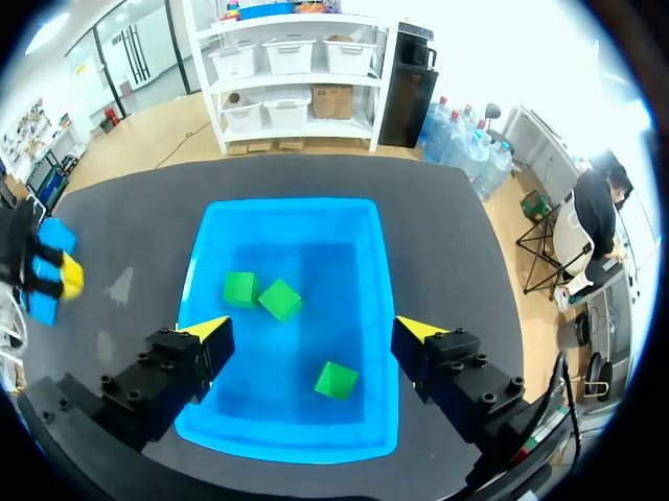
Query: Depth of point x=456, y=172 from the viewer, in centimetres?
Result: It's 34.7 centimetres away.
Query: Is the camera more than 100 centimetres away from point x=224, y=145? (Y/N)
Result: Y
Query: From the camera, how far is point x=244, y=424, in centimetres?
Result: Close to 15.7 centimetres.
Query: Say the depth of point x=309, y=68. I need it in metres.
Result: Roughly 0.975 metres from the viewpoint.
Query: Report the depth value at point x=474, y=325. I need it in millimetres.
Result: Somewhere near 213 millimetres.
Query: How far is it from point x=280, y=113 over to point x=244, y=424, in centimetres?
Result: About 148.6 centimetres, straight-line.
